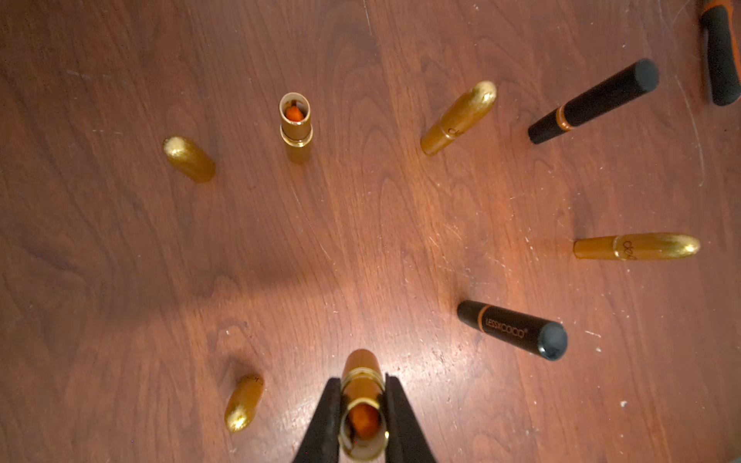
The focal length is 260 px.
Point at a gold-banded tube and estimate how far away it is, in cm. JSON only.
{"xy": [188, 159], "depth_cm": 15.1}
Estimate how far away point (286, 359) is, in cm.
18.6
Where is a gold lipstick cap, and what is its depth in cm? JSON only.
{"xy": [472, 107], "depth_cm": 15.6}
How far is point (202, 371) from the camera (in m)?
0.176
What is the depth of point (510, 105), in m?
0.237
